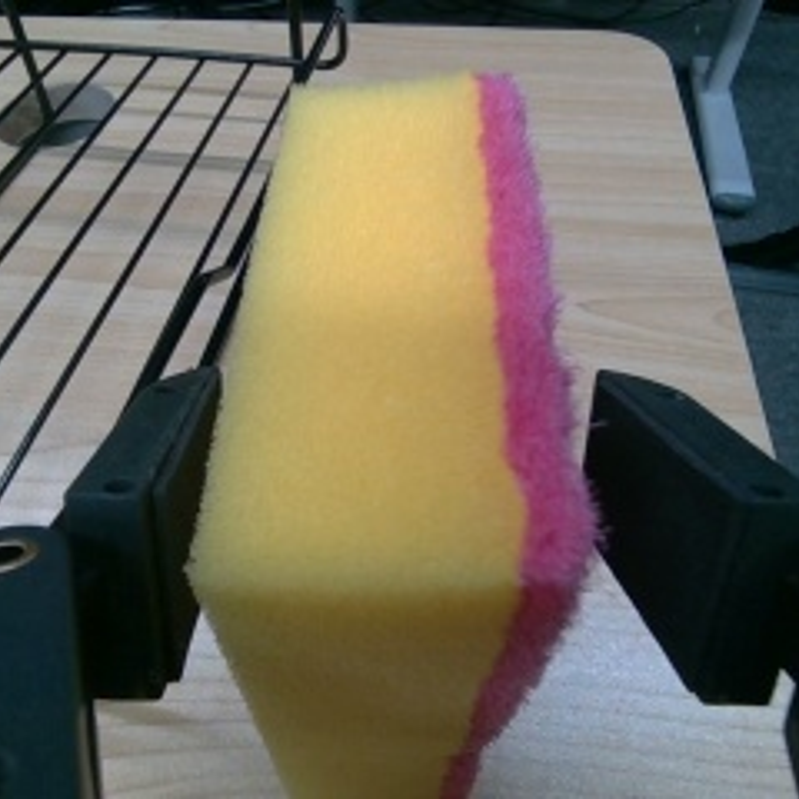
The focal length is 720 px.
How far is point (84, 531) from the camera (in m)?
0.072
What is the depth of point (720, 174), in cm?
122.9
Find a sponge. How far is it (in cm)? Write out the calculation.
Pixel: (397, 534)
Endpoints: (218, 436), (570, 436)
Apparent size = 570 - 218 = 352 px
Actual size: about 2.6 cm
Distance from the camera = focal length * actual size / apparent size = 720 * 2.6 / 352 = 5.3 cm
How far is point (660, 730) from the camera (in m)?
0.144
